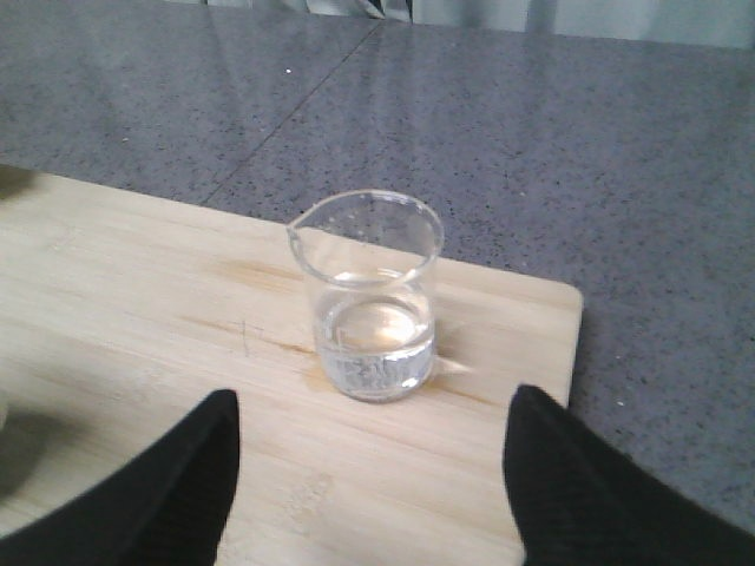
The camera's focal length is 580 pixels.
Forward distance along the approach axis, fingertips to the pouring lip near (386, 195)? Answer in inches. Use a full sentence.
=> Along the tool axis, the pouring lip near (386, 195) sits beyond the tool tip by 3.7 in.
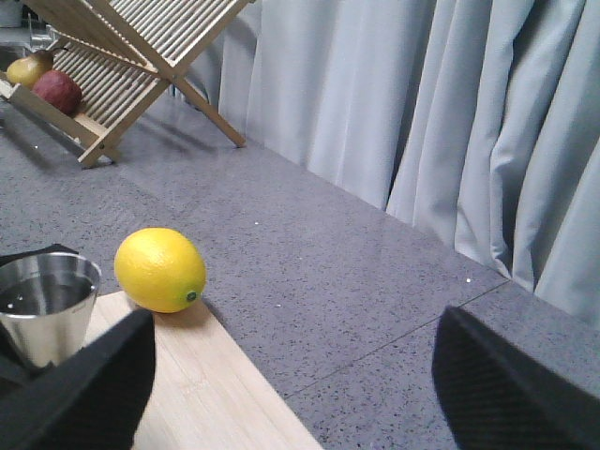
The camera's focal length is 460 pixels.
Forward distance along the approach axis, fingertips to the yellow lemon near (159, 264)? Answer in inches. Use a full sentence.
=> Along the tool axis, the yellow lemon near (159, 264) sits beyond the tool tip by 8.8 in.
